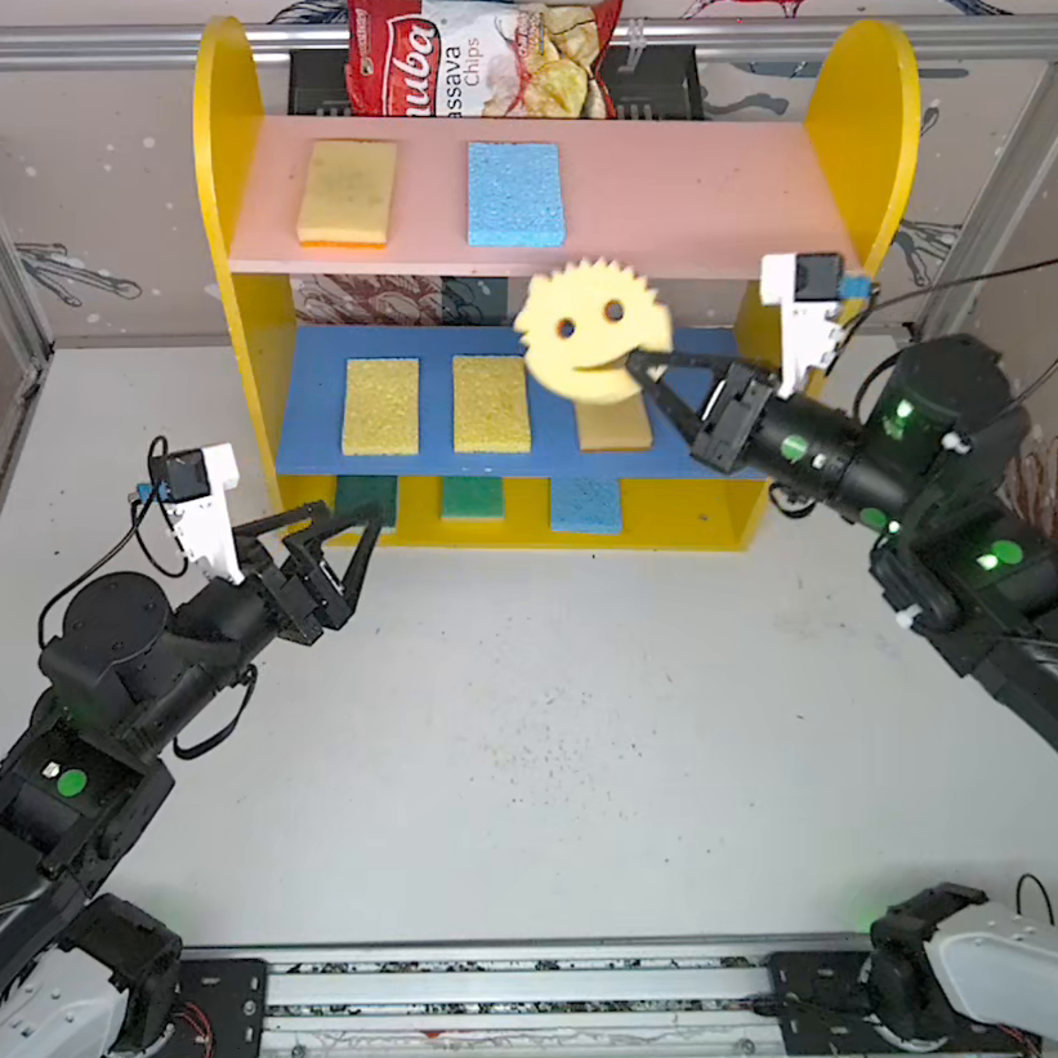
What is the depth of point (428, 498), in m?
1.045
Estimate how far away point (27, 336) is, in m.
1.231
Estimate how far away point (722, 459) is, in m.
0.580
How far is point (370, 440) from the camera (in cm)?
92.8
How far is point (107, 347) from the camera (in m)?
1.256
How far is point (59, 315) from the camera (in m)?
1.237
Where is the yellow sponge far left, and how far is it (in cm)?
(490, 401), 95.8 cm
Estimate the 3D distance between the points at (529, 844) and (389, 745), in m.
0.155
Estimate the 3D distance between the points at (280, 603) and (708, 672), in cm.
53.0
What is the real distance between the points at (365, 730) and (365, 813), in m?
0.076
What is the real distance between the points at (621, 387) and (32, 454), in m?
0.791
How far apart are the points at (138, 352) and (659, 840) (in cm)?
84.6
